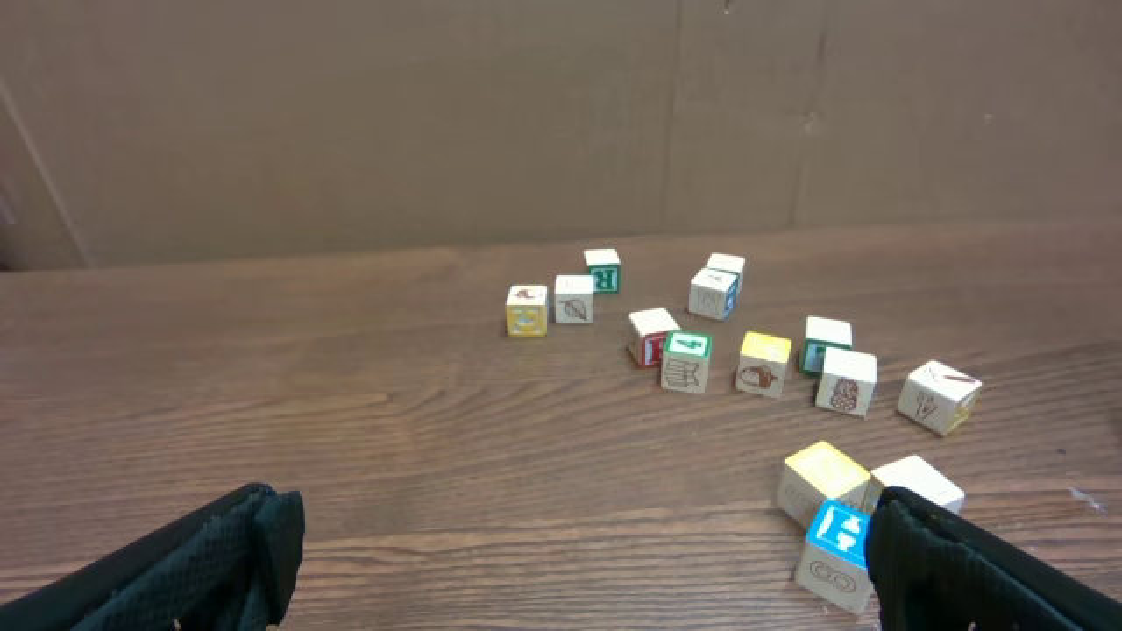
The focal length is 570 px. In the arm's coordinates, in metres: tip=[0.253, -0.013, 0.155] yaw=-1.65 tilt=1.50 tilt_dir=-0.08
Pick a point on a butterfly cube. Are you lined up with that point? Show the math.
Butterfly cube: pixel (937, 402)
Where the gripper would land if it went straight down: below the image
Error right in the image ≈ 0.221 m
Error up in the image ≈ 0.205 m
Image right, in the arm's axes = (cos(yaw), sin(yaw)) = (cos(-1.65), sin(-1.65)) = (-0.079, -0.997)
Image up, in the arm's axes = (-sin(yaw), cos(yaw)) = (0.997, -0.079)
Move = error right * image right + error up * image up = 0.221 * (-0.079, -0.997) + 0.205 * (0.997, -0.079) = (0.187, -0.237) m
New position = tip + move = (0.253, -0.013) + (0.187, -0.237) = (0.440, -0.250) m
Length of the move = sqrt(0.187^2 + (-0.237)^2) = 0.302 m
Lined up (within 0.02 m)? 0.302 >= 0.02, so no
